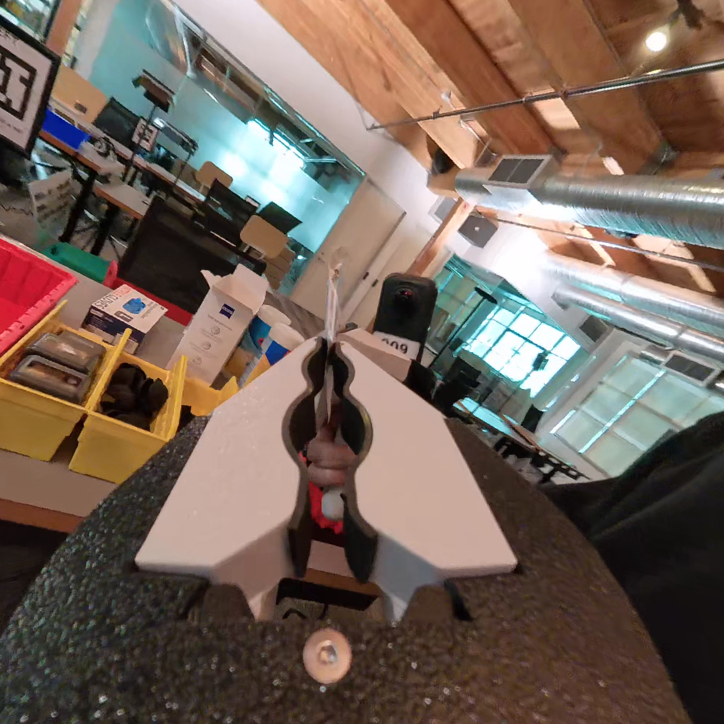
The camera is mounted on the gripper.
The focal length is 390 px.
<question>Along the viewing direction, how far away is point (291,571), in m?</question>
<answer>The z-distance from the camera to point (291,571) is 0.071 metres.</answer>
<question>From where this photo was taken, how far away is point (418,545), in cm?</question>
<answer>Relative to the camera, point (418,545) sits at a depth of 6.7 centimetres.</answer>
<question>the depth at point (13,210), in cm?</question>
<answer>Measured from the camera, point (13,210) is 295.3 centimetres away.</answer>
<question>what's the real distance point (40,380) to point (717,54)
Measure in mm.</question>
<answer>From point (40,380) to point (717,54) it is 3917 millimetres.</answer>
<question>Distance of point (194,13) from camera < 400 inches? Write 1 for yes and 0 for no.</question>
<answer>1</answer>
